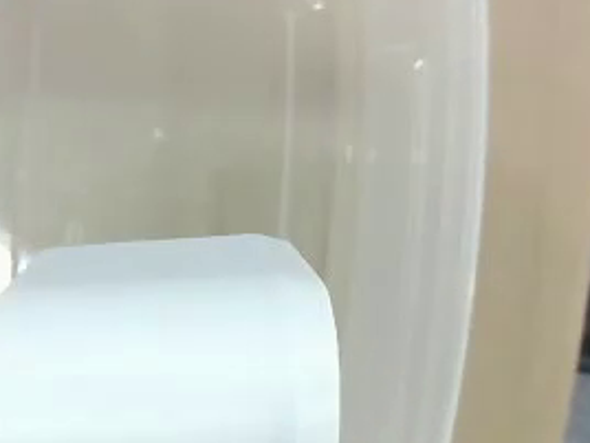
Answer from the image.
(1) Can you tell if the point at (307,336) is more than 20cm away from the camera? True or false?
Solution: false
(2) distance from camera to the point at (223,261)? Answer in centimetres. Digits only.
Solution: 10.6
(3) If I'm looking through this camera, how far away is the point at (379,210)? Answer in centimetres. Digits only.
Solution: 34.5
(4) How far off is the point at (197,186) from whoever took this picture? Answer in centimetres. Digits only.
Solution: 35.4
